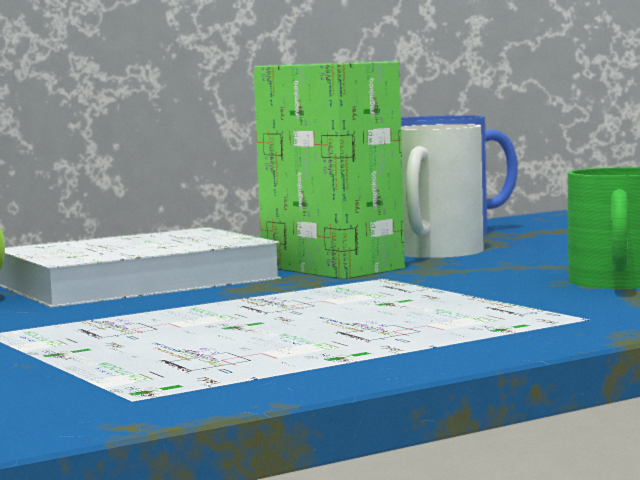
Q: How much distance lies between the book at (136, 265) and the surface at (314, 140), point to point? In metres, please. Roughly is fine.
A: 0.16 m or so.
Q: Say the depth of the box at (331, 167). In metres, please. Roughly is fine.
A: Depth: 0.97 m.
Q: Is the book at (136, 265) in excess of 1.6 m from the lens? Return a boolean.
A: false
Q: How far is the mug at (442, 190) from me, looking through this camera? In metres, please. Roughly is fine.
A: I'd say 1.06 m.
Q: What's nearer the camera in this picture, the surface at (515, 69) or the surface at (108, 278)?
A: I'd say the surface at (108, 278).
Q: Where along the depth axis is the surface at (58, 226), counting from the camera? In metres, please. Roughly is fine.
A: Its depth is about 4.80 m.
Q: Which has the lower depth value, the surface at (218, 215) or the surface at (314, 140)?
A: Closer: the surface at (314, 140)
